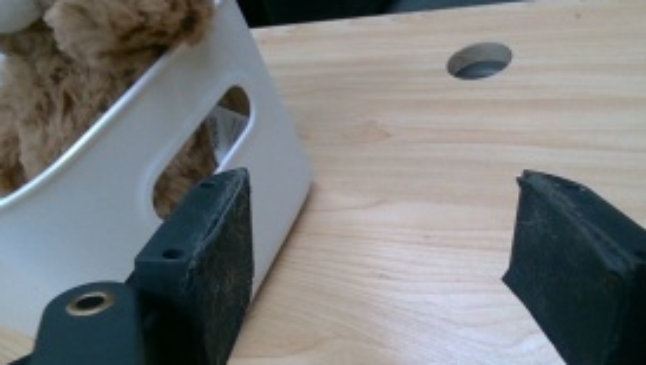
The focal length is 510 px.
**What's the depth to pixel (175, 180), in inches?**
11.0 inches, roughly.

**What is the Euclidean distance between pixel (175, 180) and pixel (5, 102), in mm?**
approx 129 millimeters

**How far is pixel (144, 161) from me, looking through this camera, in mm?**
Around 215 millimeters.

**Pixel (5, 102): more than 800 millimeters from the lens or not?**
No

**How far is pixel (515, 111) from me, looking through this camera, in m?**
0.339 meters from the camera.

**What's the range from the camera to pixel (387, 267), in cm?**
The depth is 28.6 centimeters.

